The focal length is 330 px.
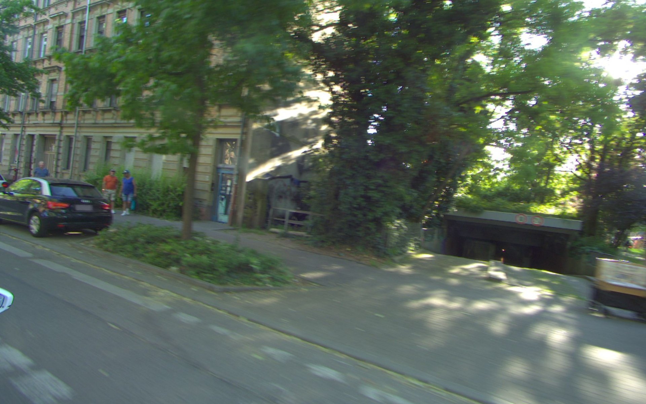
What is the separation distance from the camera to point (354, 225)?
35.6ft

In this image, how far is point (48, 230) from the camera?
316 inches

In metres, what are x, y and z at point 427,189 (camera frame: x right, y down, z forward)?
(4.69, -0.97, 15.16)

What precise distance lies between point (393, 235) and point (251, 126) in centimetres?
723

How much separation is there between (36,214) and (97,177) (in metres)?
8.94

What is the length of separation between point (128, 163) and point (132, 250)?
13.2 m

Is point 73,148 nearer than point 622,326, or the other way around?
point 622,326

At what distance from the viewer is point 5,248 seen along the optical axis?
22.0 ft

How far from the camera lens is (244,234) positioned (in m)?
12.6

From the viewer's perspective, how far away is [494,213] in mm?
20279

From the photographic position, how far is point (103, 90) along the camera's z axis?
6896 millimetres

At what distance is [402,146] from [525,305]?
4.95 meters

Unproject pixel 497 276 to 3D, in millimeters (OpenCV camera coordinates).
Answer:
(4967, 1821, 9550)

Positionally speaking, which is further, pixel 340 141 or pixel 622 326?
pixel 340 141

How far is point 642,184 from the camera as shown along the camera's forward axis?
52.9ft

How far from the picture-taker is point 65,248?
7325 millimetres

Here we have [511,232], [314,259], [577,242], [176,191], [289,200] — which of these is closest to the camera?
[314,259]

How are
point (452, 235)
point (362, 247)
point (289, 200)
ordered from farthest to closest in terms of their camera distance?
point (452, 235), point (289, 200), point (362, 247)

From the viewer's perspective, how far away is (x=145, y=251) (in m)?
6.81

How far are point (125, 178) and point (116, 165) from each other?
18.2ft

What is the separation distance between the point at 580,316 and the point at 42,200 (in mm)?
12143

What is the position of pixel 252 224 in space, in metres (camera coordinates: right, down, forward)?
(-3.07, 0.56, 14.13)

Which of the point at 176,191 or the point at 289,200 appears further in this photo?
the point at 289,200
